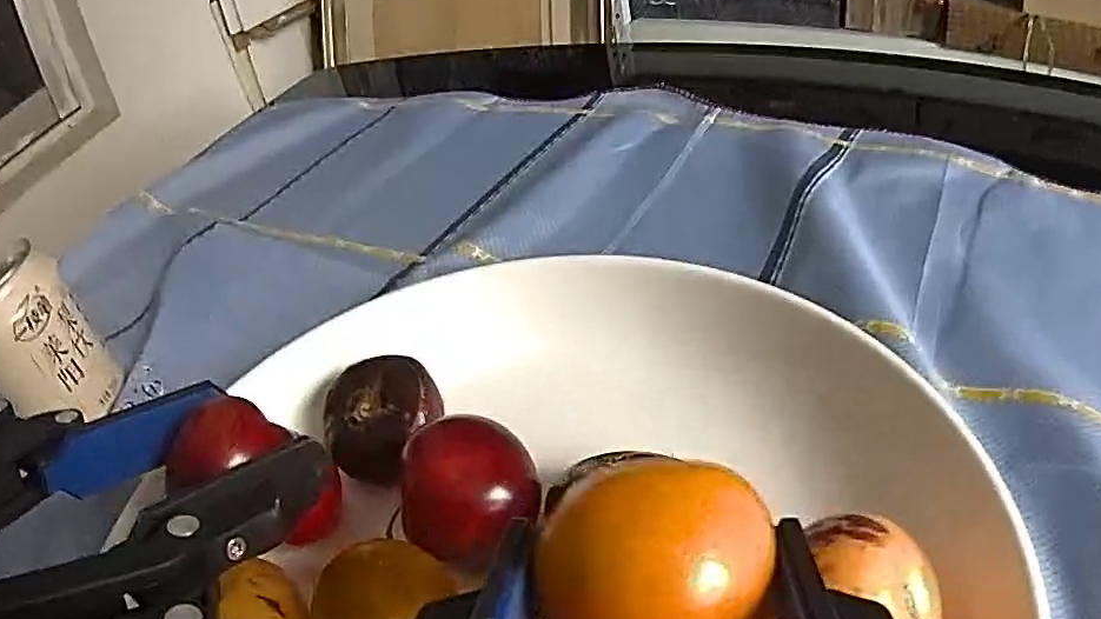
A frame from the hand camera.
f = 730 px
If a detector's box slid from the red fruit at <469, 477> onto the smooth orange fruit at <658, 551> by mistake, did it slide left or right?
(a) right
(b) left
a
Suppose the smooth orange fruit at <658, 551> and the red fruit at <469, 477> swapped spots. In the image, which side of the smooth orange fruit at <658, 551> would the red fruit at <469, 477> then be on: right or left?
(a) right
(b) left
a
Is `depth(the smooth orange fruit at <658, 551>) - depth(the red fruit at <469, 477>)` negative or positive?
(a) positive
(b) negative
b
